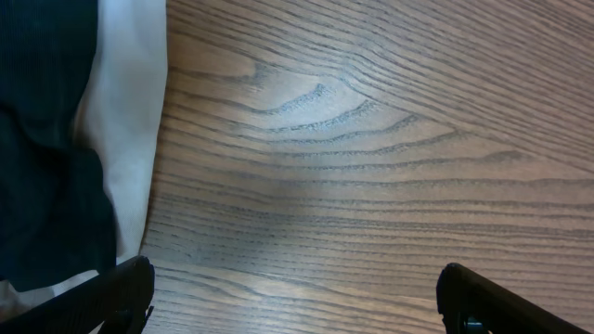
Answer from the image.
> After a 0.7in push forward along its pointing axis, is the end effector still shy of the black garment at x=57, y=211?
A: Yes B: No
A
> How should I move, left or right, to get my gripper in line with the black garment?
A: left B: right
A
